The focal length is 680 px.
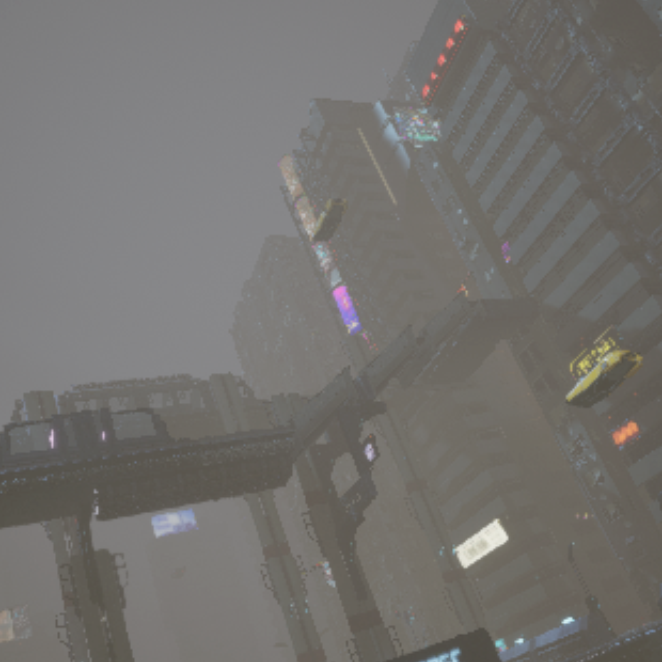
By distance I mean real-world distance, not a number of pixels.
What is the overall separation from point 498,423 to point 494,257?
58.0 feet

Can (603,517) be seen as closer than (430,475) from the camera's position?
Yes

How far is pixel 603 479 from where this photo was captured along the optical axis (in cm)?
5321

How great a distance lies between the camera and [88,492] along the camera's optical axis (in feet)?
123

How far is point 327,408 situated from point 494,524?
28.8 meters

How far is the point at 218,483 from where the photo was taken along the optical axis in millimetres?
39931

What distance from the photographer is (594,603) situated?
143 ft

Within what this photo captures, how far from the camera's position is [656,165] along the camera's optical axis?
48.4 metres

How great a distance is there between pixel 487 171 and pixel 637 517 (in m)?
31.9

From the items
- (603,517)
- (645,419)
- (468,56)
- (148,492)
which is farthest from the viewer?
(468,56)

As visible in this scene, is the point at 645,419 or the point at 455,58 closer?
the point at 645,419

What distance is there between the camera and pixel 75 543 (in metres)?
48.3

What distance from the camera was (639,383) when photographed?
1903 inches

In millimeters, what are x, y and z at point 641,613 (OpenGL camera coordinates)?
(30130, -27603, -61849)

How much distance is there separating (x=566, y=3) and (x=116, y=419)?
50.2 meters

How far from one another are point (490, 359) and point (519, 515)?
1903 centimetres

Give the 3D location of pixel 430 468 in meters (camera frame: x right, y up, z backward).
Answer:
(11.21, -15.91, -74.72)

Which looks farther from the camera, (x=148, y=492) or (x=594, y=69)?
(x=594, y=69)

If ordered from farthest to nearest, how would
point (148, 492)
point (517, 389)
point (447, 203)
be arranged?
1. point (517, 389)
2. point (447, 203)
3. point (148, 492)

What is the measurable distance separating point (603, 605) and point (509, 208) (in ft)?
123

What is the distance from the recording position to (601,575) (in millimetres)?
63010

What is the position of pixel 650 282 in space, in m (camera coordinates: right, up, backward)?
(22.79, 2.98, -49.12)

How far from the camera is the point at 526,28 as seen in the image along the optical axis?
6159cm
